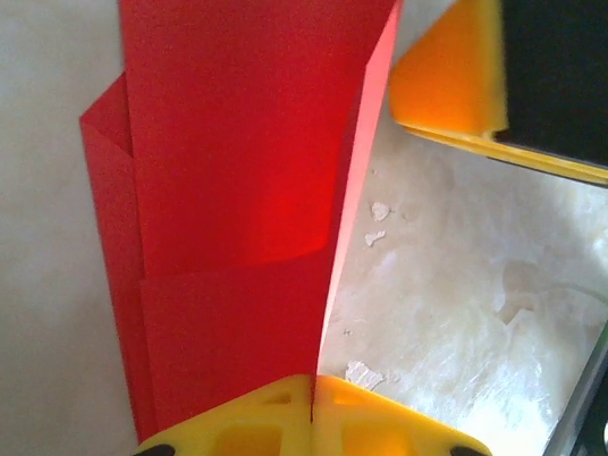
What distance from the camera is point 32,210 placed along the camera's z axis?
0.298ft

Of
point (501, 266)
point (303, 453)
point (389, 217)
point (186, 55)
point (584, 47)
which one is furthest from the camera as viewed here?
point (501, 266)

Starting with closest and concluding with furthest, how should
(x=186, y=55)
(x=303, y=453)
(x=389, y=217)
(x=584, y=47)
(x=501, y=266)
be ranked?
(x=303, y=453), (x=584, y=47), (x=186, y=55), (x=389, y=217), (x=501, y=266)

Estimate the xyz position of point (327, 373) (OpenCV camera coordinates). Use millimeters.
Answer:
(7, 44, 133)

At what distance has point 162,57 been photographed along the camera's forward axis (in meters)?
0.11

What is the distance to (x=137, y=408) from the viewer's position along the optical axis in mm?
98

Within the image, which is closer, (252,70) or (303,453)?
(303,453)

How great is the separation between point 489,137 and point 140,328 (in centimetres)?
8.8

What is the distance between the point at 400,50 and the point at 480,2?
89 mm

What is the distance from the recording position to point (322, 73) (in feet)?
0.46

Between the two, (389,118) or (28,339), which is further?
(389,118)

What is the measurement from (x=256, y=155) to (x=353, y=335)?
0.208 feet

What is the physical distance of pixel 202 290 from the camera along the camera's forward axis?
112 mm

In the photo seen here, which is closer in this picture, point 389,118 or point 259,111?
point 259,111

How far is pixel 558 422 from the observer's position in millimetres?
222

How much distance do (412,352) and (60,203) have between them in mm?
121

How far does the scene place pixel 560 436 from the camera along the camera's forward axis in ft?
0.73

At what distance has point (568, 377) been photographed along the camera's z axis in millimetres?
235

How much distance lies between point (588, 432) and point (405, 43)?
22.5 centimetres

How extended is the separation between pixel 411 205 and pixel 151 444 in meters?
0.13

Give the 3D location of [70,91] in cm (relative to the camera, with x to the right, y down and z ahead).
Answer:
(-5.1, -3.0, 9.8)

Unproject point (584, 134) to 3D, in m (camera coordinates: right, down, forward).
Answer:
(0.055, -0.018, 0.086)

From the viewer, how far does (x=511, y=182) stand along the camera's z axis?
220 millimetres
